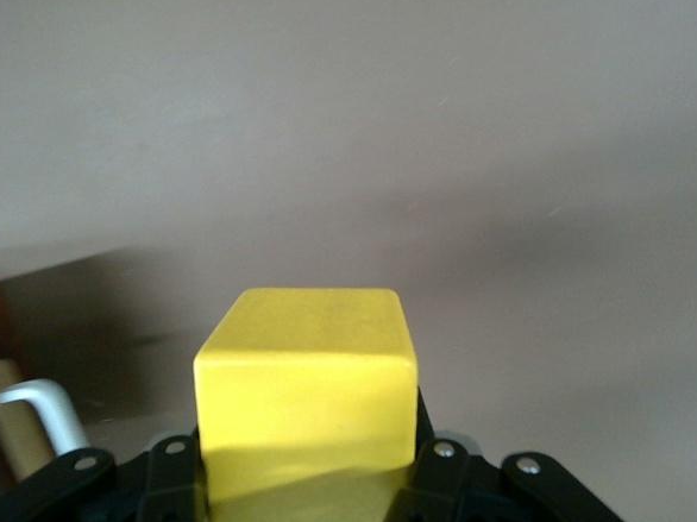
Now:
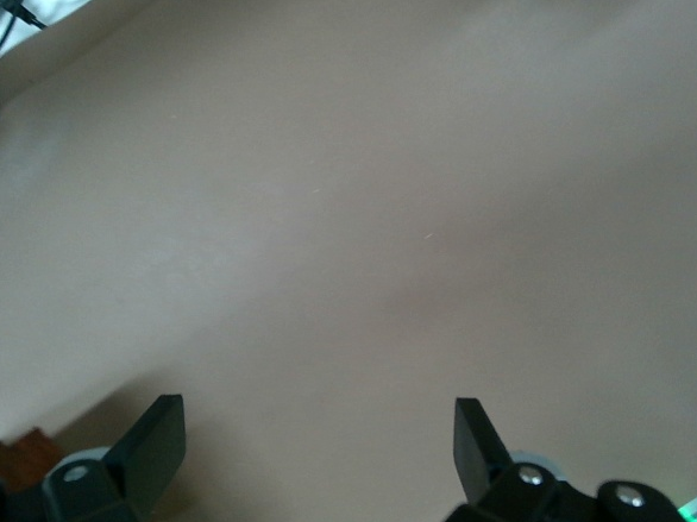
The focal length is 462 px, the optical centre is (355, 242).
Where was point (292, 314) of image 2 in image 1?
[346, 242]
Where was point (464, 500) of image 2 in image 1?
on the gripper
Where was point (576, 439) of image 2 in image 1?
[602, 494]
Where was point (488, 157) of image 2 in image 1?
[667, 142]
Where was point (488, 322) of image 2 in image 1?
[570, 337]
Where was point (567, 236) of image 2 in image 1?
out of view
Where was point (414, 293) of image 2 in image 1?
[503, 272]
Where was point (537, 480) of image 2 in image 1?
on the gripper
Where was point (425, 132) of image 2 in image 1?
[607, 78]
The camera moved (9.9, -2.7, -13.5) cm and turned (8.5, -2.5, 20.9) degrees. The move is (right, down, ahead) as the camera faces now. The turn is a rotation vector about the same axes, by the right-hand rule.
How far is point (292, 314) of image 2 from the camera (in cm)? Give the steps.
Same point in image 1: (346, 242)
Lens distortion: small
With the camera's turn undone = (346, 242) rotated by (-8.5, 2.5, -20.9) degrees = (379, 309)
Parallax in x = 379 - 292 = 87 px
Pixels from centre = 379 - 355 = 24 px
Depth = (focal length * move right - pixels from centre * move ahead) / parallax = (462 * 9.9 - 24 * (-13.5)) / 87 = (4573.8 - (-324)) / 87 = 4897.8 / 87 = 56.3 cm
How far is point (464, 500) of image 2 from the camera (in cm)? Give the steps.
Same point in image 1: it moves with the camera, so can't triangulate
Depth by eye ~ 57.8 cm
